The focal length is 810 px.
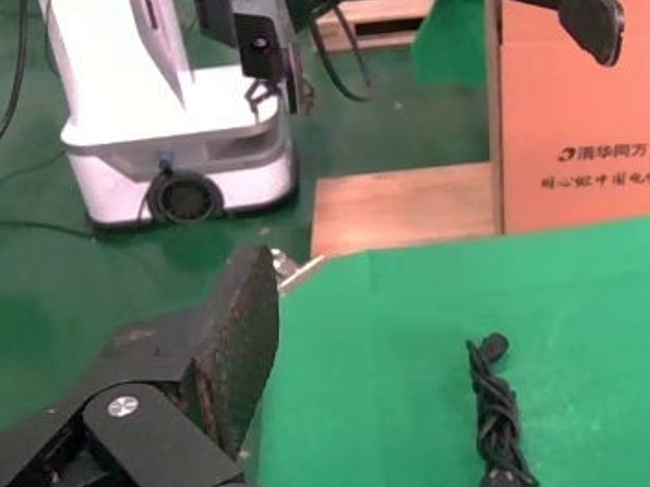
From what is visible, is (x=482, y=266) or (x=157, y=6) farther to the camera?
(x=157, y=6)

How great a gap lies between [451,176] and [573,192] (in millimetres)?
670

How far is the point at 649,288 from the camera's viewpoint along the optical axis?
82.3 cm

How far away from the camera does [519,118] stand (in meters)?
1.422

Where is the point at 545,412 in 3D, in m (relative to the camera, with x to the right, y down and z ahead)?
(0.200, 0.155, 0.714)

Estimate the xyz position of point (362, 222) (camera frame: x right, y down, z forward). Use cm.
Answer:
(10.1, -5.3, 204.4)

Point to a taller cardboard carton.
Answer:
(604,82)

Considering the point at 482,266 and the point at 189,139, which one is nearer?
the point at 482,266

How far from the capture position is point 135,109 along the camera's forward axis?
2.137m

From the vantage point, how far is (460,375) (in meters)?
0.772

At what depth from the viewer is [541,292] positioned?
849mm

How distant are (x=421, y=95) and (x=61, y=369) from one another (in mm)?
1384

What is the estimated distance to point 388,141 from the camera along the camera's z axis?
2394 mm

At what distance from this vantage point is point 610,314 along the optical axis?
2.629ft

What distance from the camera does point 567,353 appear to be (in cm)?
77.0

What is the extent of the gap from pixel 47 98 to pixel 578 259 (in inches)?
100.81

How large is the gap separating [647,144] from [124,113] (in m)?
1.307

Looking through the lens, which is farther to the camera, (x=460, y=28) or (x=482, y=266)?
(x=460, y=28)

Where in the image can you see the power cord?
[497, 414]
